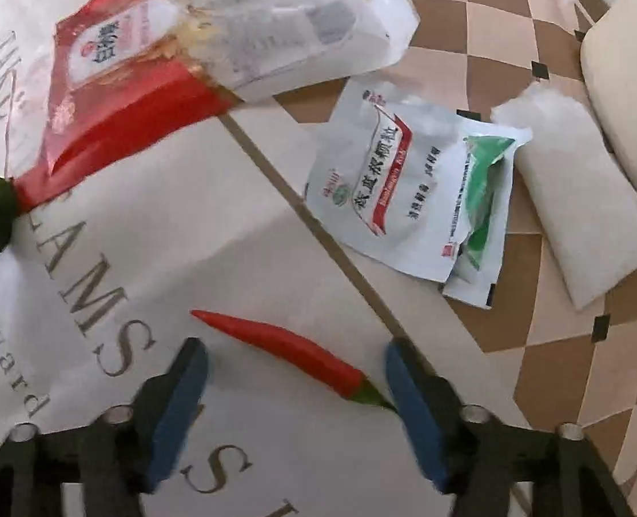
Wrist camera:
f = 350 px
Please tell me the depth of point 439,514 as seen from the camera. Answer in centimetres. 11.6cm.
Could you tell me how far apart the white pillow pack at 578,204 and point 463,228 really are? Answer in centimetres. ~7.2cm
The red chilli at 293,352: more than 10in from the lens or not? no
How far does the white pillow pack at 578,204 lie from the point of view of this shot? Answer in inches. Close to 5.3in.
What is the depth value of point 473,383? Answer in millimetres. Roughly 126mm.
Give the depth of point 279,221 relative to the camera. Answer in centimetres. Roughly 13.2cm.
